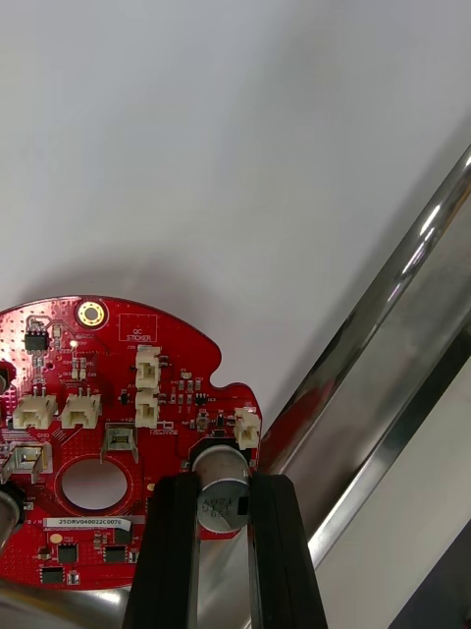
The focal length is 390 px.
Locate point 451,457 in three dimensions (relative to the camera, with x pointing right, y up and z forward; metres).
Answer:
(0.105, -0.071, 0.177)

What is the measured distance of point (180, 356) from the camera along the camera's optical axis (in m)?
0.105

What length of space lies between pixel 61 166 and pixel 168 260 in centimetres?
4.0

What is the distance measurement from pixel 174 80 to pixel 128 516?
0.128 m

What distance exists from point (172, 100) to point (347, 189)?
0.063 m

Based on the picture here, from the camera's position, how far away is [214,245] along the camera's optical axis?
124 mm

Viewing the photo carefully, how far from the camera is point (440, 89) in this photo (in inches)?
5.08

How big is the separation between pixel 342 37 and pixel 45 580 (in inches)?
7.45

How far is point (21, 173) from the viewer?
4.18 inches

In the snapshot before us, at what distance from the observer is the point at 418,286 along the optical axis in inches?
5.17

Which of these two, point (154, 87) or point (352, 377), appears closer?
point (154, 87)

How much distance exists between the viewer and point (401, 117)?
0.128 metres

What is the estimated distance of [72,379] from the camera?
10.2 cm

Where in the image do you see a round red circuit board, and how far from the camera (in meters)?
(108,433), 0.107 meters

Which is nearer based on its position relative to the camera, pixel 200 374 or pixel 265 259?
pixel 200 374

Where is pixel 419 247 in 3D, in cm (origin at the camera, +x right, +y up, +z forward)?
(6.8, 2.0, 13.5)

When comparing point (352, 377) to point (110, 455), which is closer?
point (110, 455)

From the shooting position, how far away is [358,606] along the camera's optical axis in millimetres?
188

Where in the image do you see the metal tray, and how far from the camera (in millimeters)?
(393,315), 132 millimeters
